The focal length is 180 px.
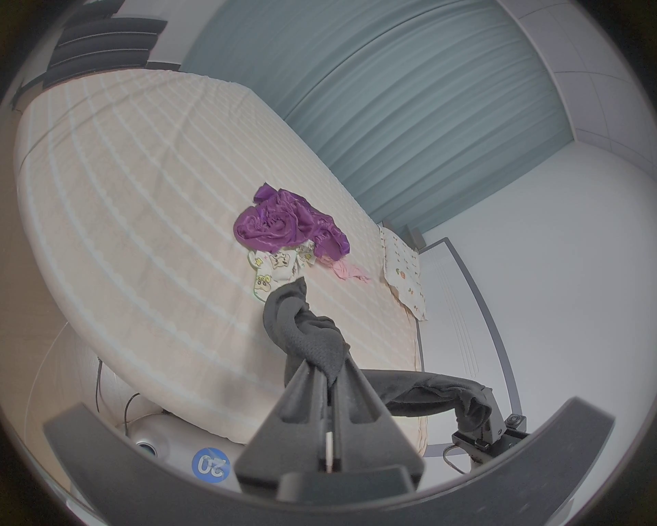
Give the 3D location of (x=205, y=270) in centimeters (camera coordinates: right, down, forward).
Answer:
(-24.1, 1.6, 31.0)

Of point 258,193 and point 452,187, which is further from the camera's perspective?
point 452,187

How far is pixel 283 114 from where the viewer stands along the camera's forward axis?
1283 millimetres

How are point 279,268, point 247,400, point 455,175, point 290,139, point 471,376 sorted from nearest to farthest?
point 247,400 → point 279,268 → point 471,376 → point 290,139 → point 455,175

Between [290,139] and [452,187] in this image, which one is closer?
[290,139]

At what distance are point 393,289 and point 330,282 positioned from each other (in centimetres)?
50.7

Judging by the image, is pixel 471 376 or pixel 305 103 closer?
pixel 471 376

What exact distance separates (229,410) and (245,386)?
52 mm

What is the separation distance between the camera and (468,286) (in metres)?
0.944

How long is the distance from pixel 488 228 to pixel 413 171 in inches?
31.43

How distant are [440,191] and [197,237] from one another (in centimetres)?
184.4

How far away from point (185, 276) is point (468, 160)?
6.579 ft

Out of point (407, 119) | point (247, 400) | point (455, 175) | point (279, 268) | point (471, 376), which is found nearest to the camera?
point (247, 400)

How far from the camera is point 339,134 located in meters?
1.324

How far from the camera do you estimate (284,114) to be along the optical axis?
1280 mm

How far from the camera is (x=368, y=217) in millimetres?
1349

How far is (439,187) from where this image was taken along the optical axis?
4.639 feet

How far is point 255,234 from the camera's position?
1.276ft

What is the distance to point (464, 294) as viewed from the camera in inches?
36.51

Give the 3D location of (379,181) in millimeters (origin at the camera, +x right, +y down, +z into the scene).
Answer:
(484, -749, 1519)

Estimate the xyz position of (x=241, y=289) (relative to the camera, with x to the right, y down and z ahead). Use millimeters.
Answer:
(-183, 57, 354)

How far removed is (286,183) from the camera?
2.236 feet

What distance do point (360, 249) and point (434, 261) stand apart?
2.517ft
